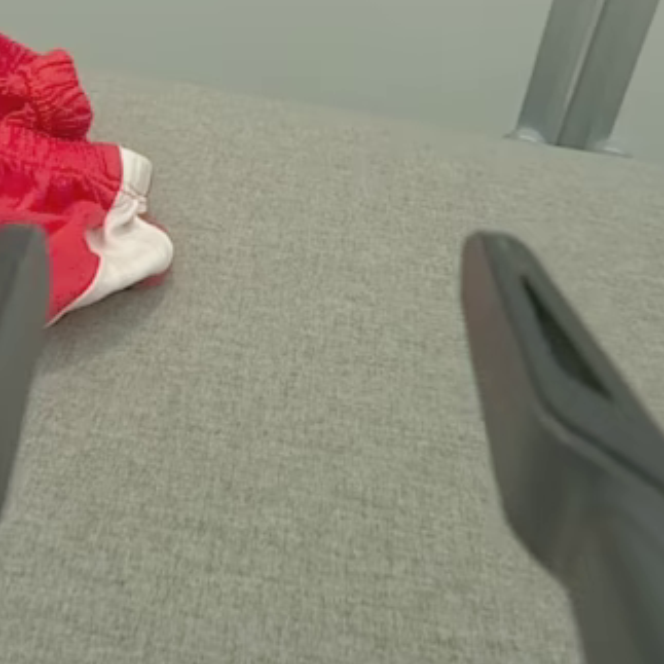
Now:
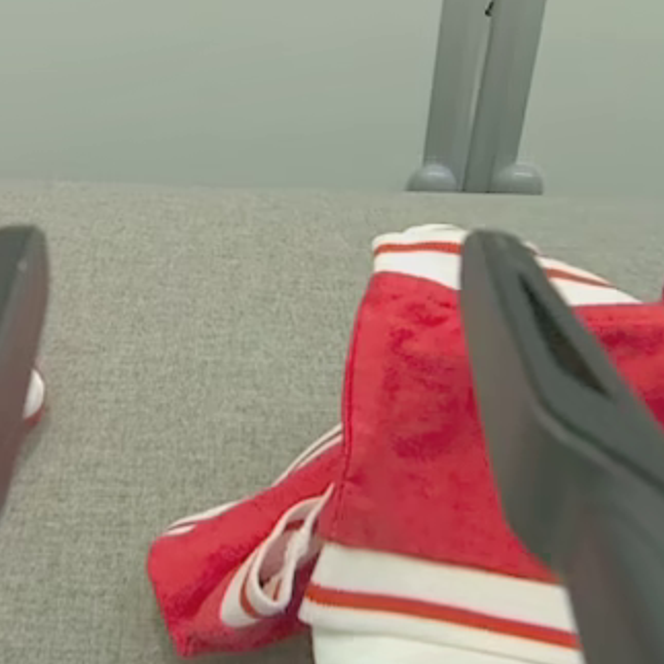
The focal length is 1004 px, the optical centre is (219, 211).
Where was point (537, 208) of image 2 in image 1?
[637, 169]
